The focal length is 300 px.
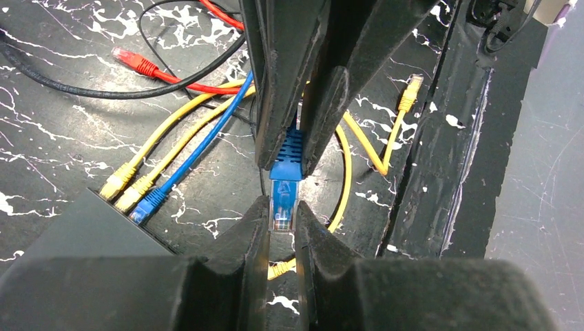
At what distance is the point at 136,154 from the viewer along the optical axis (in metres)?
0.26

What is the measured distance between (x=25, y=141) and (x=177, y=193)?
0.14 metres

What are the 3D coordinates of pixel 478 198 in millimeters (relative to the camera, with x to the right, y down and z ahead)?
(225, 35, 346)

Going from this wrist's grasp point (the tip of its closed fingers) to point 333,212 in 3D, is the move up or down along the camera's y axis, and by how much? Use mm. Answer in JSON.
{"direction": "down", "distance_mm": 28}

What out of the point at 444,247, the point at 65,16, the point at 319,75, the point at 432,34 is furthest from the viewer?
the point at 432,34

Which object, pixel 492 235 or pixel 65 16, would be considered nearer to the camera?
pixel 65 16

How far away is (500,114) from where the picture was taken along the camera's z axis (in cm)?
36.3

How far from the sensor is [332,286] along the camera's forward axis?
4.4 cm

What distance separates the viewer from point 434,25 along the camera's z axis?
35.6 cm

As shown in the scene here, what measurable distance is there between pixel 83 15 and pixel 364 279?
1.149 feet

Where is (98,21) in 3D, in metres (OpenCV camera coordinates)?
(-0.178, -0.139, 0.278)

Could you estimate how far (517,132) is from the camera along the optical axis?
366 millimetres

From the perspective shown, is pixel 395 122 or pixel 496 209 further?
pixel 496 209

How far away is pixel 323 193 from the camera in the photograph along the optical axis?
1.011ft

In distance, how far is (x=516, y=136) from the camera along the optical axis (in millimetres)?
365

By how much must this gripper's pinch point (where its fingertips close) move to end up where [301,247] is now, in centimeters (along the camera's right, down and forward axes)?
(0.7, 0.6, -6.1)

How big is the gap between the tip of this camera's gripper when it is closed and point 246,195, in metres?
0.15

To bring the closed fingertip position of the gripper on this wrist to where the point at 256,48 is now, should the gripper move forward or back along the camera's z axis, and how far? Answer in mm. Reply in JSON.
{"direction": "back", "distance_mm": 30}

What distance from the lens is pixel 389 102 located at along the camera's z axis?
33.4 cm

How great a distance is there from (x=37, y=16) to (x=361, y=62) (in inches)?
12.79

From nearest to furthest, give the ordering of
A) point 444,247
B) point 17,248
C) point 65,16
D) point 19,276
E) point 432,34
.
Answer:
point 19,276
point 17,248
point 65,16
point 444,247
point 432,34

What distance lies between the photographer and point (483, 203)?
0.35 m

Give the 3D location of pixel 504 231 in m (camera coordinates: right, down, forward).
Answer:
(0.259, 0.075, 0.350)

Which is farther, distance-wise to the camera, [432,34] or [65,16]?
[432,34]

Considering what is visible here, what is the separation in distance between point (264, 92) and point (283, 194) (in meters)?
0.04

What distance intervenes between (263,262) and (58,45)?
0.990ft

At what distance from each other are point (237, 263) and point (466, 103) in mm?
380
